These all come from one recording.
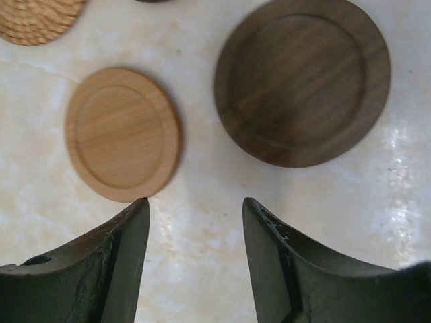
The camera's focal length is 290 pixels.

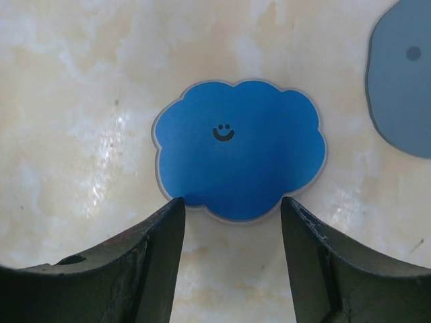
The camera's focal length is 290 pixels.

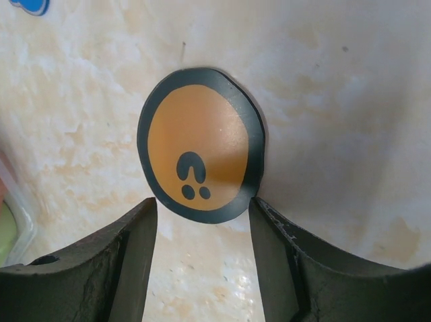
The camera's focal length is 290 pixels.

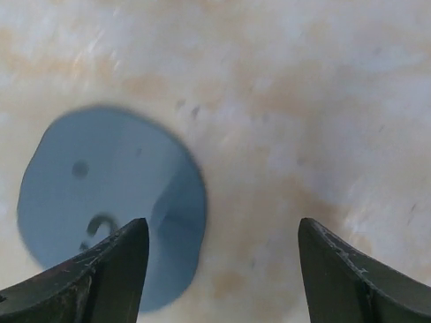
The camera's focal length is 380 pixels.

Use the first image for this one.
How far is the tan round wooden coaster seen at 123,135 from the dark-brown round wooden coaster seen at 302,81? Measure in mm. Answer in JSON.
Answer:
{"result_mm": 117}
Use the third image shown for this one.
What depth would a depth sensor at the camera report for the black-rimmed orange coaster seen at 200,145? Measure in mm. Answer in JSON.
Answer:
{"result_mm": 156}
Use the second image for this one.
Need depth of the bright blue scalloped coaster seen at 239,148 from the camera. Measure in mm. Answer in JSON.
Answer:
{"result_mm": 149}
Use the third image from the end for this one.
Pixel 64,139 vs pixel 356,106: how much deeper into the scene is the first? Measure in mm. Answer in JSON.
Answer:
{"result_mm": 23}
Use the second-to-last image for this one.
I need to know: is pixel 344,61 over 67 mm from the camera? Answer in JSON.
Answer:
{"result": true}
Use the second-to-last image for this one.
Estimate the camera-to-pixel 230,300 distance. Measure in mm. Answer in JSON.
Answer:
{"result_mm": 186}
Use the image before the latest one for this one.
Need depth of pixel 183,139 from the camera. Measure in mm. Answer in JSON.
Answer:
{"result_mm": 161}
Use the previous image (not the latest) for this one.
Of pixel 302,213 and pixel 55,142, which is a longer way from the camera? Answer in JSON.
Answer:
{"result": "pixel 55,142"}
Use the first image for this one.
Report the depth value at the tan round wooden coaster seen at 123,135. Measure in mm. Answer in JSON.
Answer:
{"result_mm": 193}
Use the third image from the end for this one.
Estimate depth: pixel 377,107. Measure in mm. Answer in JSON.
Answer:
{"result_mm": 137}
